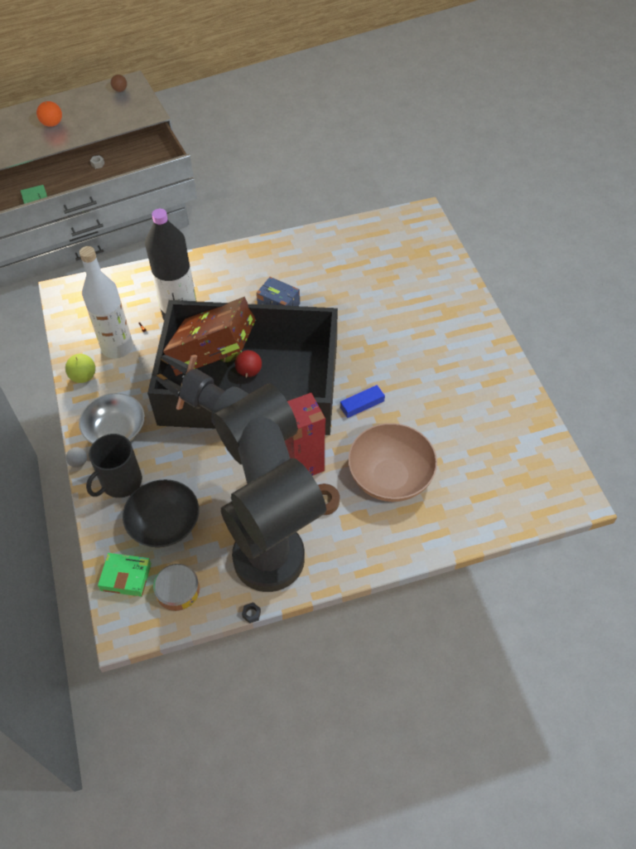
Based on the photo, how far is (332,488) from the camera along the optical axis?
172.4 centimetres

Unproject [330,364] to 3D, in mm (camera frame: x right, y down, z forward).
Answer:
(27, -127, 1778)

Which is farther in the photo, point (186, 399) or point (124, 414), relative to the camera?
point (124, 414)

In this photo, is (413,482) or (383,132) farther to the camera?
(383,132)

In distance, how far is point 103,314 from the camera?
71.66 inches

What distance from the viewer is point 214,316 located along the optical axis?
5.961ft

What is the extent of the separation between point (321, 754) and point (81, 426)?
3.424 feet

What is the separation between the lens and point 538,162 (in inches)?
135.46

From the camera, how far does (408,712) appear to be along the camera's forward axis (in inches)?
86.73

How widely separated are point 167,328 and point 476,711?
1269mm

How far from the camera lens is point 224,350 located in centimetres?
171.5

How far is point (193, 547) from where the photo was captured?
1.673 metres

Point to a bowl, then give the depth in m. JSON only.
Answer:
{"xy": [392, 462], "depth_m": 1.777}

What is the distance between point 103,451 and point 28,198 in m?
1.370

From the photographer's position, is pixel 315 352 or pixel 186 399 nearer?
pixel 186 399

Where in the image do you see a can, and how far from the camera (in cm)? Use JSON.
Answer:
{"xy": [176, 587], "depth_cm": 158.8}

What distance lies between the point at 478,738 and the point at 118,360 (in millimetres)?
1314

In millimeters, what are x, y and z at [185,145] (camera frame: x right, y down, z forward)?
(-556, -1165, 3514)

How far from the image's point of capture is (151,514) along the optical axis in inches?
67.34
